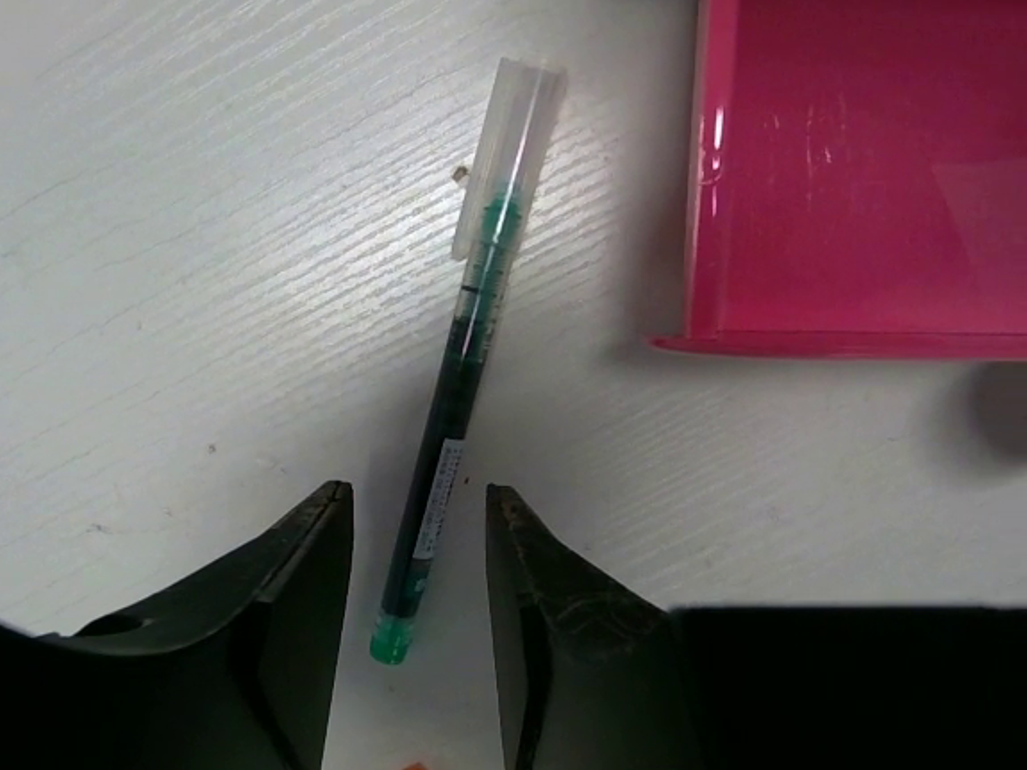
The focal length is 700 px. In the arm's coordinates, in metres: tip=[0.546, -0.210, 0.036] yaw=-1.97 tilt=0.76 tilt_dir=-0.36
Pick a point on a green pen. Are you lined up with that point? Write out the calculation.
Green pen: at (529, 92)
Spot straight below the gripper: (422, 482)
Error right in the image ~ 0.024 m
Error up in the image ~ 0.088 m
Image right, in the arm's axes = (cos(yaw), sin(yaw)) = (cos(-1.97), sin(-1.97)) = (-0.389, -0.921)
Image up, in the arm's axes = (-sin(yaw), cos(yaw)) = (0.921, -0.389)
Move = error right * image right + error up * image up = 0.024 * (-0.389, -0.921) + 0.088 * (0.921, -0.389) = (0.072, -0.056) m
New position = tip + move = (0.546, -0.210) + (0.072, -0.056) = (0.618, -0.266) m
Distance to move = sqrt(0.072**2 + (-0.056)**2) = 0.091 m
Lined up (within 0.02 m)? 0.091 >= 0.02, so no
